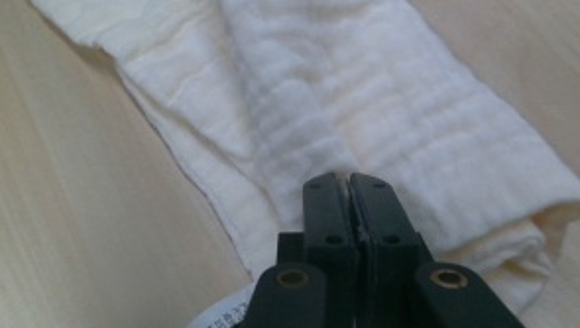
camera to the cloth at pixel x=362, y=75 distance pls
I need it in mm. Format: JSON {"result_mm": 121}
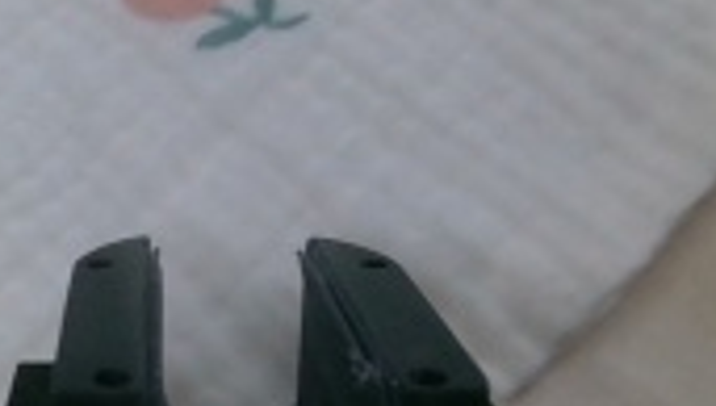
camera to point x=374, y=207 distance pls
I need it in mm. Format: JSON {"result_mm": 142}
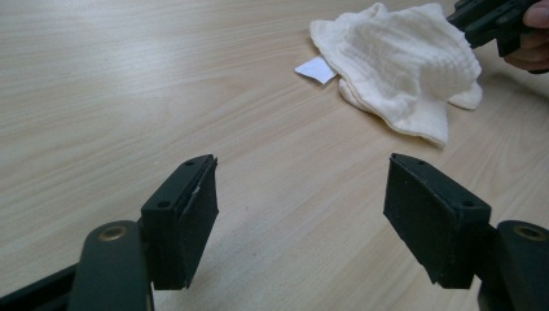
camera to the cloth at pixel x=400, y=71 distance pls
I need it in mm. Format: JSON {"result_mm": 224}
